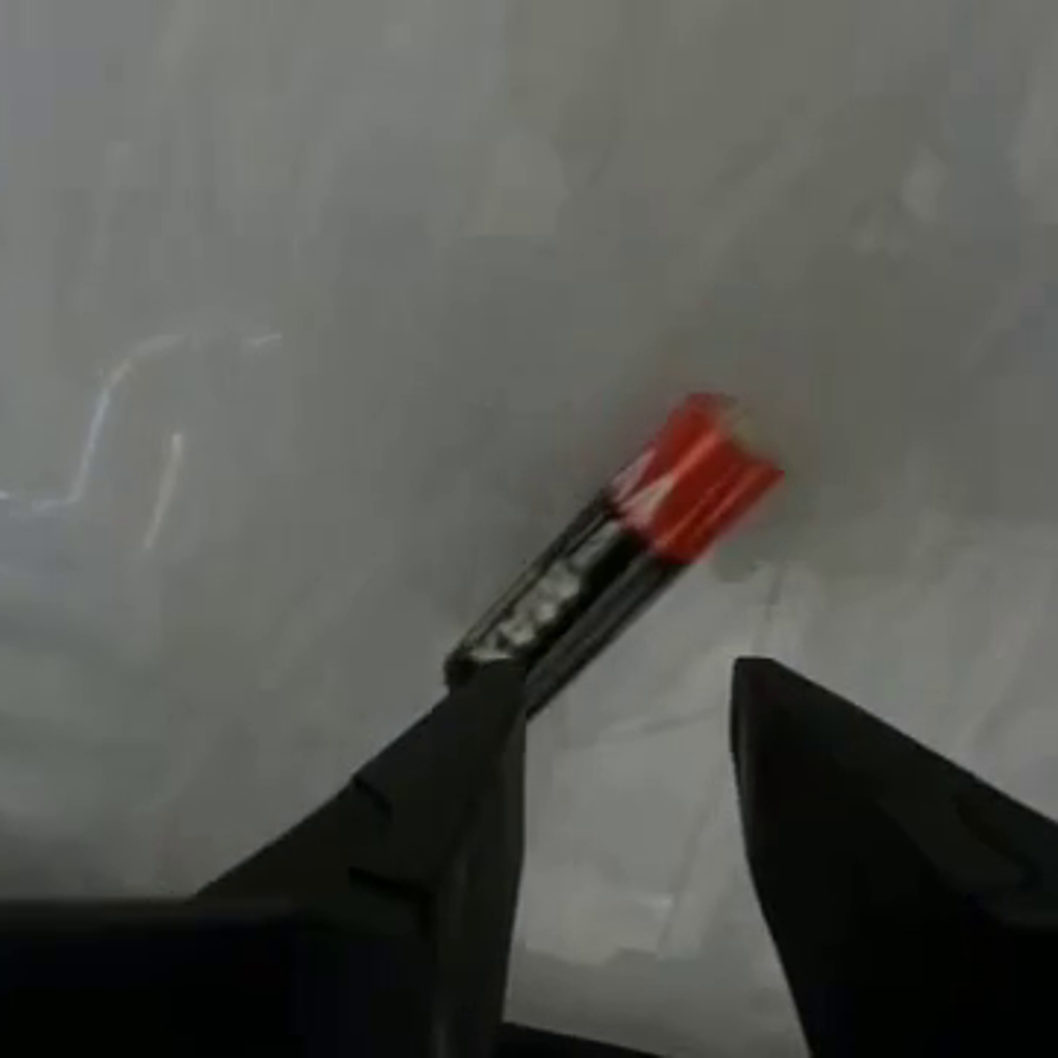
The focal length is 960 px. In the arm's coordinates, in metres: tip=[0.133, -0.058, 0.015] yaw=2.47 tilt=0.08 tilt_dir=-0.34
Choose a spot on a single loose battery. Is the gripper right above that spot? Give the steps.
Single loose battery: at (612, 553)
Going straight down, the gripper lands at: (620, 659)
Error right in the image ≈ -0.001 m
Error up in the image ≈ 0.016 m
Image right, in the arm's axes = (cos(yaw), sin(yaw)) = (cos(2.47), sin(2.47)) = (-0.783, 0.622)
Image up, in the arm's axes = (-sin(yaw), cos(yaw)) = (-0.622, -0.783)
Move = error right × image right + error up × image up = -0.001 × (-0.783, 0.622) + 0.016 × (-0.622, -0.783) = (-0.009, -0.013) m
New position = tip + move = (0.133, -0.058) + (-0.009, -0.013) = (0.124, -0.071) m
Length of the move = √((-0.009)² + (-0.013)²) = 0.016 m
Lined up (within 0.02 m)? 0.016 < 0.02, so yes
